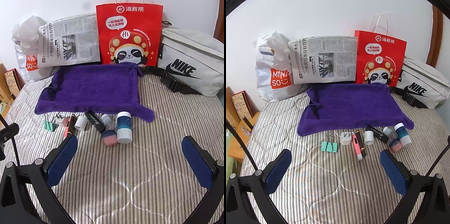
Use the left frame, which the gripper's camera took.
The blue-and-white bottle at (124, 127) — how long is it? About 0.080 m
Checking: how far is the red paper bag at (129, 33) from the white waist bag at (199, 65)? About 0.266 m
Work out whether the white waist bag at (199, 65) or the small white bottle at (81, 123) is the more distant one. The white waist bag
